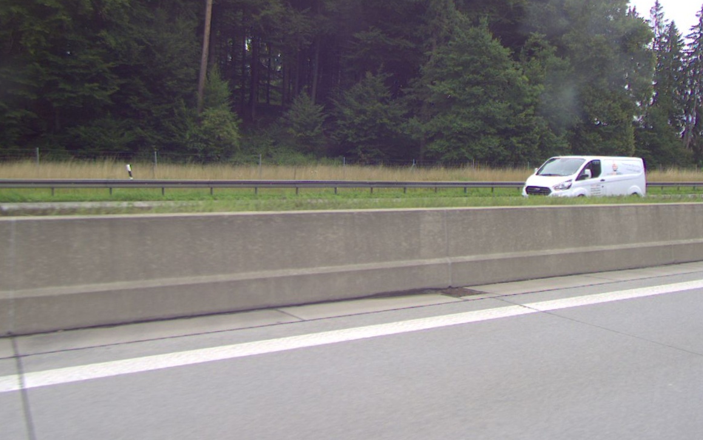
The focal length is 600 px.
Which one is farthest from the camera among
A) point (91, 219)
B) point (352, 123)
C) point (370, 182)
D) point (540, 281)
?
point (352, 123)

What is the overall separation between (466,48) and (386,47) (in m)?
10.9

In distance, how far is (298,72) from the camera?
75.5m

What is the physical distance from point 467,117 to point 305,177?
26.6m

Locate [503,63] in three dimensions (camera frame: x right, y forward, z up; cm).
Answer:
(1307, 5125, 1293)

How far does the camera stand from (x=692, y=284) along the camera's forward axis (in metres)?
8.06

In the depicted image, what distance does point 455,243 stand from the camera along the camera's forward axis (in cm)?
797

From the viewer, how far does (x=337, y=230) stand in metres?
7.02

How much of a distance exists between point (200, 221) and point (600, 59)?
5977cm

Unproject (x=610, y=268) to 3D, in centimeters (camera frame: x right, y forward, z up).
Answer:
(390, 931, -69)

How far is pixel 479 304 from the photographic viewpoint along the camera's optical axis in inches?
255

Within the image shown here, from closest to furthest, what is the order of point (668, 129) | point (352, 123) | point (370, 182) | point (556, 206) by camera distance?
point (556, 206), point (370, 182), point (352, 123), point (668, 129)

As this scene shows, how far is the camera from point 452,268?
7883mm

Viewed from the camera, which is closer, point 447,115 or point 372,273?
point 372,273

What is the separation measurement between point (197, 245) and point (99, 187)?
19.8m

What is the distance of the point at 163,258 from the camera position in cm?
590

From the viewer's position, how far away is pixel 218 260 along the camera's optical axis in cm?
622

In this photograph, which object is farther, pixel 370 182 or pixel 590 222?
pixel 370 182

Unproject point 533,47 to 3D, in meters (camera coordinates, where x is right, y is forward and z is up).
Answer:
(16.88, 55.08, 15.37)

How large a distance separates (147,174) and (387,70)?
42368 millimetres

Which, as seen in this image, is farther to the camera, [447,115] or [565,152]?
[565,152]

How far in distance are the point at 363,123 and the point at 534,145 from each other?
14.8 metres

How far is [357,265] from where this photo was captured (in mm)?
7113
